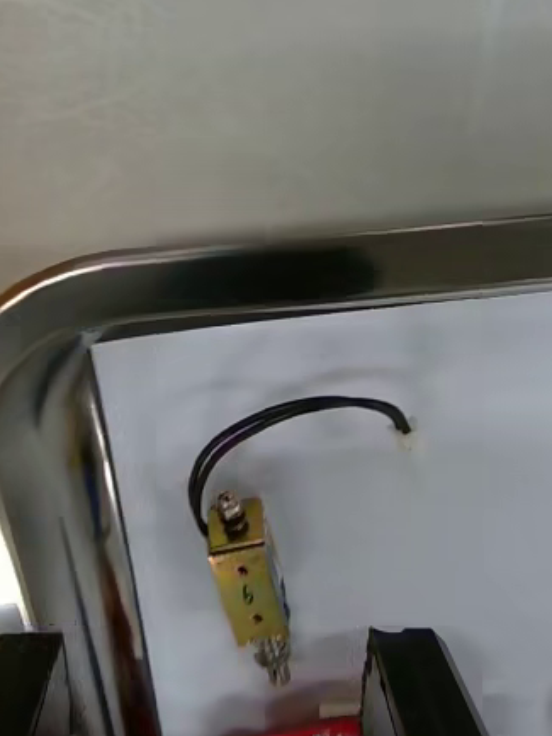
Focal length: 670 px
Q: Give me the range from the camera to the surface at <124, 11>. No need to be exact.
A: 116mm
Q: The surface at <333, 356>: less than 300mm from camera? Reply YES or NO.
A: YES
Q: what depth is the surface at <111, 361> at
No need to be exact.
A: 140mm
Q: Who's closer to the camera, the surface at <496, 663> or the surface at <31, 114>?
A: the surface at <31, 114>
